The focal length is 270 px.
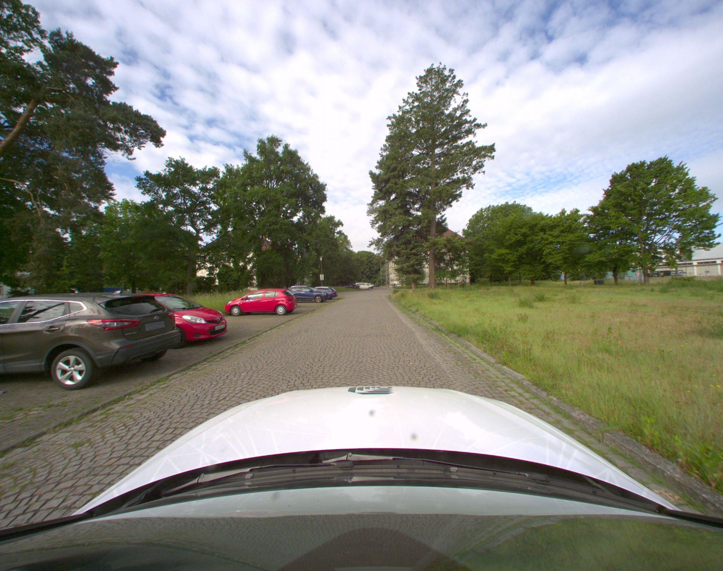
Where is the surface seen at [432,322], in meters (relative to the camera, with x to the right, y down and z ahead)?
(2.41, 1.41, 9.90)

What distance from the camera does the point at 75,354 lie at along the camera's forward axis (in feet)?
14.8

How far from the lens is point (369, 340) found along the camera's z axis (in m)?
7.02

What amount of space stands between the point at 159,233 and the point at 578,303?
38337 mm

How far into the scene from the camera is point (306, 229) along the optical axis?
44.8 meters

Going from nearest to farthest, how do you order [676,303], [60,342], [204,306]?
[60,342] < [204,306] < [676,303]

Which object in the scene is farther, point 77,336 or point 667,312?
point 667,312

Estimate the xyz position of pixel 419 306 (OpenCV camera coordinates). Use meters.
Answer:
(2.90, 1.21, 14.86)

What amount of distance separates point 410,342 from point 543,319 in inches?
188

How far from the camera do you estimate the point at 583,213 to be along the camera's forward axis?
3326 cm

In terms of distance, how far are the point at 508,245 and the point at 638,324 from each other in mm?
36815

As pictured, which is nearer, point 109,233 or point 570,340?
point 570,340

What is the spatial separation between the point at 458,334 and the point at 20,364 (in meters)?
8.71

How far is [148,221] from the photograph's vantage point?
30950 mm

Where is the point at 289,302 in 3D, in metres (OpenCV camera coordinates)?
(-4.30, 1.00, 14.99)

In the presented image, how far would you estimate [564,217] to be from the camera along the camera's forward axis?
35557mm

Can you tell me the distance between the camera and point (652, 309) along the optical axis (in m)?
10.2

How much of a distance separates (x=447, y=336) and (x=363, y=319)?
4.47 m

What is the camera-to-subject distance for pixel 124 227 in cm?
4331

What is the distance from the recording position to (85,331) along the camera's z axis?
4.56 metres

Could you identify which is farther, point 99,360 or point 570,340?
point 570,340

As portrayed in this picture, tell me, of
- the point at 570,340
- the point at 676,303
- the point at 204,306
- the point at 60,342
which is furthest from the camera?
the point at 676,303

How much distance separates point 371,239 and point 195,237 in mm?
23324
